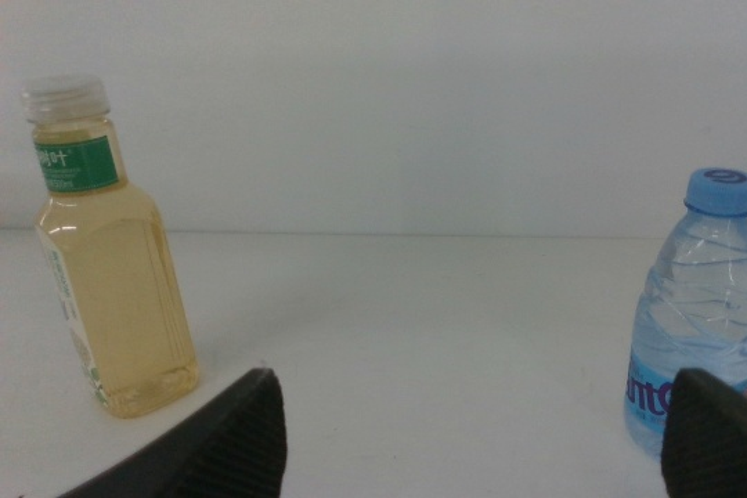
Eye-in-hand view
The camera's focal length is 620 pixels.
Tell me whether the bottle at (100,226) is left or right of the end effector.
Left.

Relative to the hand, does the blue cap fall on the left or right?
Right.

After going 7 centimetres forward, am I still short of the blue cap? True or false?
True.

